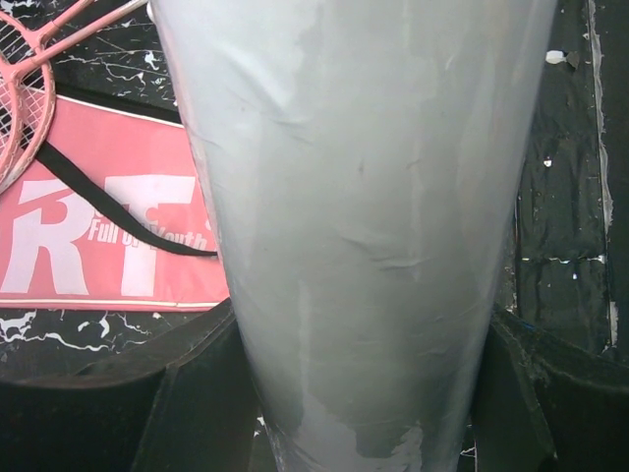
the depth move for the tube @ <355, 102> to reach the racket @ <8, 95>, relative to the camera, is farther
Relative to the tube @ <355, 102>, the racket @ <8, 95> is on the left in the image.
